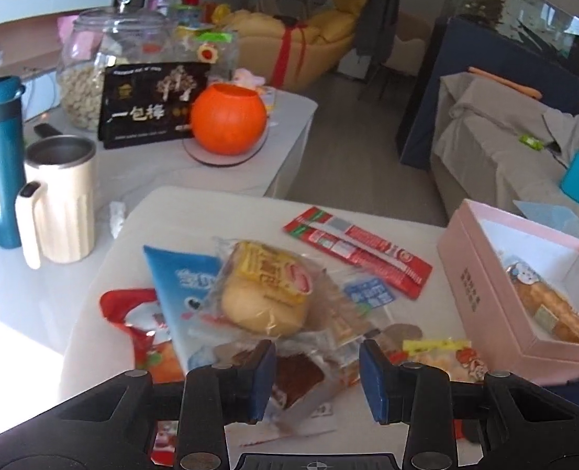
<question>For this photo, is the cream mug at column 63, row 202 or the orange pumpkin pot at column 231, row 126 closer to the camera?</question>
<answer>cream mug</answer>
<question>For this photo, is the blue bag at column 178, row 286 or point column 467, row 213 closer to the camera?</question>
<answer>blue bag at column 178, row 286</answer>
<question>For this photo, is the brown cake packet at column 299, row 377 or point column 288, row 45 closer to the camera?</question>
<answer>brown cake packet at column 299, row 377</answer>
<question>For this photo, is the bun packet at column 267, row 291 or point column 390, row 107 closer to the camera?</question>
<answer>bun packet at column 267, row 291</answer>
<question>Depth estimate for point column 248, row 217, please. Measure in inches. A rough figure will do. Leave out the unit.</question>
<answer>15</answer>
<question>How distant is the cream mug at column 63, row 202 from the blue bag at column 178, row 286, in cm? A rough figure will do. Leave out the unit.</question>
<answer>24</answer>
